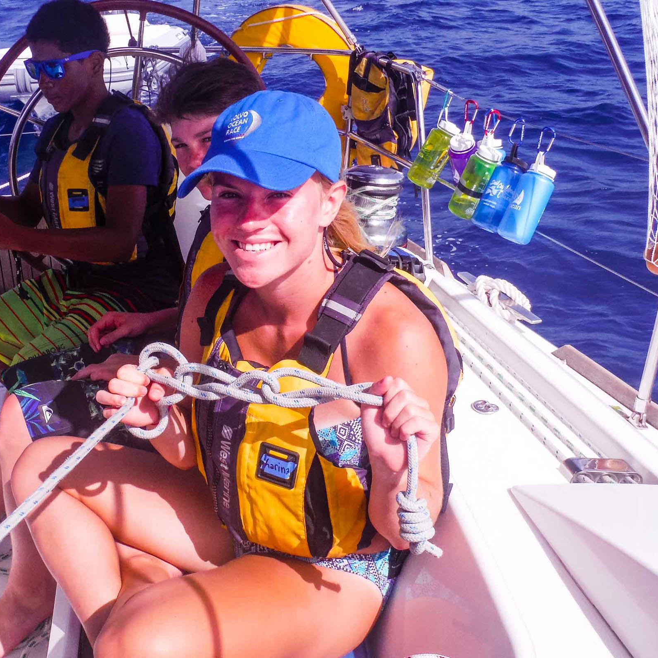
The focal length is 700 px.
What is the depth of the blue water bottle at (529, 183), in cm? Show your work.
Opposite edges: (553, 130), (505, 239)
True span ~ 34.7 cm
Apparent span = sqrt((553 - 505)**2 + (239 - 130)**2) = 119 px
Distance = focal length * true span / apparent span = 700 * 34.7 / 119 = 204.1 cm
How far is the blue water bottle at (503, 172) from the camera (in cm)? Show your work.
Opposite edges: (524, 120), (478, 226)
True span ~ 35.2 cm
Apparent span = sqrt((524 - 478)**2 + (226 - 120)**2) = 116 px
Distance = focal length * true span / apparent span = 700 * 35.2 / 116 = 212.4 cm
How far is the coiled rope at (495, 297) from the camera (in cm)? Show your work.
Opposite edges: (475, 280), (527, 320)
True span ~ 20.3 cm
Apparent span = sqrt((527 - 475)**2 + (320 - 280)**2) = 66 px
Distance = focal length * true span / apparent span = 700 * 20.3 / 66 = 215.3 cm
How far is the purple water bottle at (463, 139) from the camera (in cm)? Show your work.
Opposite edges: (471, 99), (454, 184)
True span ~ 28.7 cm
Apparent span = sqrt((471 - 454)**2 + (184 - 99)**2) = 87 px
Distance = focal length * true span / apparent span = 700 * 28.7 / 87 = 230.9 cm
